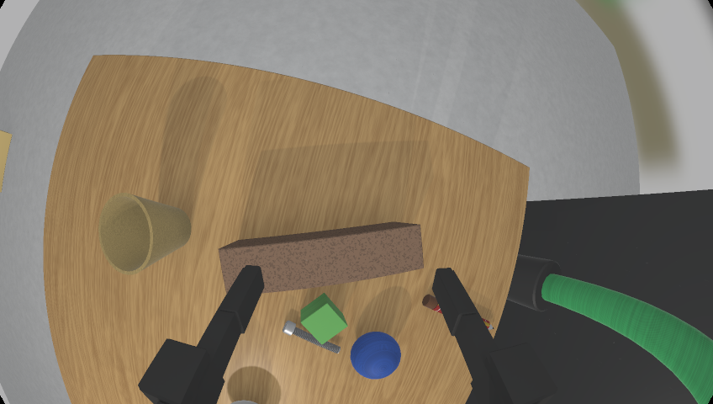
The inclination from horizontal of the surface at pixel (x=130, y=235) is 84°.
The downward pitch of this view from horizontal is 78°.
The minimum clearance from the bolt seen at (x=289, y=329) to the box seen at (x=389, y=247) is 5 cm.
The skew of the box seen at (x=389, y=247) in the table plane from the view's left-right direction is 6°.
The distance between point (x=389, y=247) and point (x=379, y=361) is 12 cm.
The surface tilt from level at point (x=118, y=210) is 84°.
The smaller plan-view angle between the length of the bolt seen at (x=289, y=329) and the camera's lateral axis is 31°.
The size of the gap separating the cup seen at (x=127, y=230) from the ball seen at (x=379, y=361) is 21 cm.
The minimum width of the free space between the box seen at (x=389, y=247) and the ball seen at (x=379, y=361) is 8 cm.
